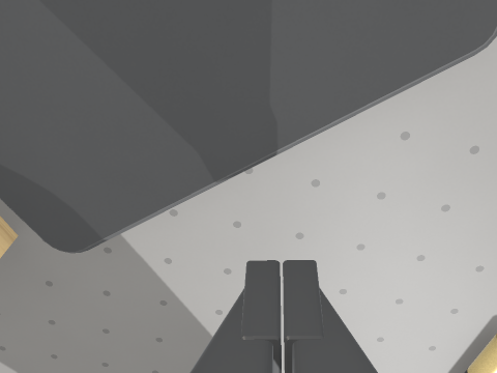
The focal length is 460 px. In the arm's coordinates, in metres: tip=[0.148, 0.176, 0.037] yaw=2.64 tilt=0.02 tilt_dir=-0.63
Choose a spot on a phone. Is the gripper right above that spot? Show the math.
Phone: pixel (170, 93)
Spot straight below the gripper: (282, 212)
Offset right in the picture ≈ -0.028 m
Offset up in the picture ≈ 0.043 m
Picture right, in the arm's axes = (cos(yaw), sin(yaw)) = (cos(2.64), sin(2.64)) = (-0.877, 0.481)
Picture up, in the arm's axes = (-sin(yaw), cos(yaw)) = (-0.481, -0.877)
Move = offset right × picture right + offset up × picture up = -0.028 × (-0.877, 0.481) + 0.043 × (-0.481, -0.877) = (0.004, -0.051) m
Target = tip + move = (0.148, 0.176) + (0.004, -0.051) = (0.152, 0.125) m
Distance to move = √(0.004² + (-0.051)²) = 0.051 m
Lined up (within 0.02 m)? 0.051 ≥ 0.02, so no
